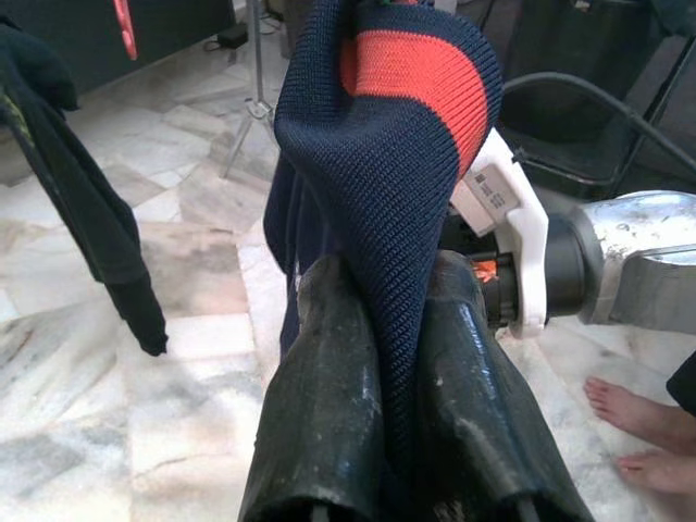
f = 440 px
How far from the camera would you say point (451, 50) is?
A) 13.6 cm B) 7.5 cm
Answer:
B) 7.5 cm
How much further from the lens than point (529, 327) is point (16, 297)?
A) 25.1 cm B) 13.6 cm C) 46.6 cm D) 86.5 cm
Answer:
D) 86.5 cm
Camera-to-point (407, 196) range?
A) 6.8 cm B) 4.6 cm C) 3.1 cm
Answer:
A) 6.8 cm
